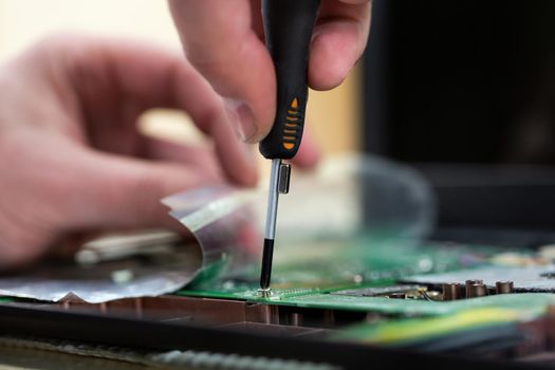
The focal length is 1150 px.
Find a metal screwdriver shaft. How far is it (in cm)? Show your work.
Position in the image: (270, 226)
Edges: (263, 292), (276, 160)
Span in pixels = √((276 - 263)² + (292 - 160)²) = 133 px
True span ≈ 4.4 cm
Distance from the camera = focal length × true span / span in pixels = 1150 × 4.4 / 133 = 38.0 cm
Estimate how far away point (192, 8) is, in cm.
34.6
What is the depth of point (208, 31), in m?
0.35
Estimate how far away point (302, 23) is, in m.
0.36
